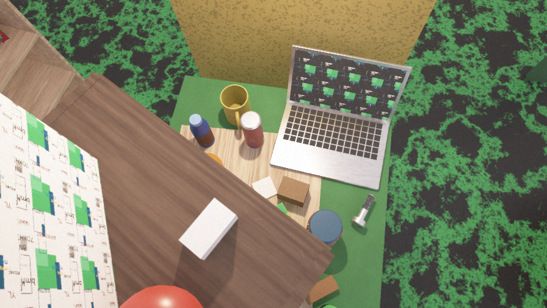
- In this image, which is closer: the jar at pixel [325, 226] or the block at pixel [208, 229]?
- the block
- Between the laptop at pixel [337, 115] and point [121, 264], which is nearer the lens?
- point [121, 264]
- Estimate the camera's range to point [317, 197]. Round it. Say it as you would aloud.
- ninety-six centimetres
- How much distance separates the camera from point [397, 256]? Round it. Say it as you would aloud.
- one hundred seventy-three centimetres
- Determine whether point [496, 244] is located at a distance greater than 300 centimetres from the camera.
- no
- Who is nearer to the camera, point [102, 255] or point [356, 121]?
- point [102, 255]
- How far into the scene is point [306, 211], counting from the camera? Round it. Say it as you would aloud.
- ninety-five centimetres
